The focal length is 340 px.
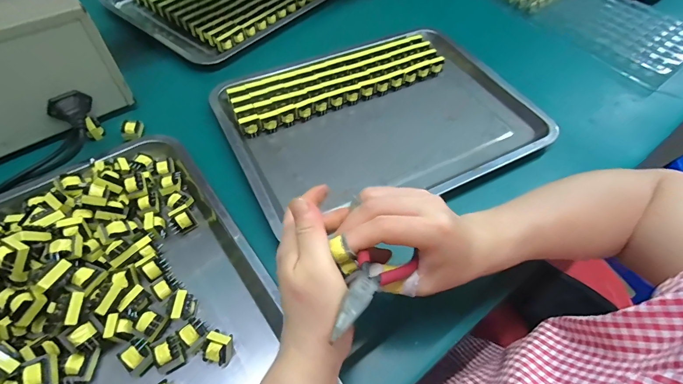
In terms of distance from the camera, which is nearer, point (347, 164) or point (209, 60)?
point (347, 164)

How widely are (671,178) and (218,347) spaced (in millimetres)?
402

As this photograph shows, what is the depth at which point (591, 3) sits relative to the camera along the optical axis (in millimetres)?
651

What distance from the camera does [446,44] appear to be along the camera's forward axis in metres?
0.555

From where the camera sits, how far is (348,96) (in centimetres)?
47.3

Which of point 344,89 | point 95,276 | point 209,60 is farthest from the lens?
point 209,60

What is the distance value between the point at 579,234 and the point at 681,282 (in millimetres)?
73

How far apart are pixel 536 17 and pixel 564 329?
0.587 meters

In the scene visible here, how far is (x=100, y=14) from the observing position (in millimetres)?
562

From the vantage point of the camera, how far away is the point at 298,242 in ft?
0.732

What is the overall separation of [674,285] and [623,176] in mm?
113

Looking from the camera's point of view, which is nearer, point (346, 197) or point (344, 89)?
point (346, 197)

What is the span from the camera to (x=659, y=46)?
0.564 meters

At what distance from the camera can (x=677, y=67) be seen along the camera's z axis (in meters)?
0.538

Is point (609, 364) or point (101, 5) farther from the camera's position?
point (101, 5)

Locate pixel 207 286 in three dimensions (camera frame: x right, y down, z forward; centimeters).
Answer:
(-12.9, 9.0, 32.8)

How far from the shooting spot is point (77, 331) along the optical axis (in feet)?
0.874

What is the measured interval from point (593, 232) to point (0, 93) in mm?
652

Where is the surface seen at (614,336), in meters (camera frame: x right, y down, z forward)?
(0.180, 0.095, 0.225)

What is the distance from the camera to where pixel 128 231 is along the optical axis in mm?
326

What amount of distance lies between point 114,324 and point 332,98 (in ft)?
1.133

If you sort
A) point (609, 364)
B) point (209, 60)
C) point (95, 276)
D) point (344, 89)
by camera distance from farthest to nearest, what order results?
point (209, 60), point (344, 89), point (95, 276), point (609, 364)

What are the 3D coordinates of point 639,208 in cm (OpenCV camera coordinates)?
(24.5, 1.4, 28.1)
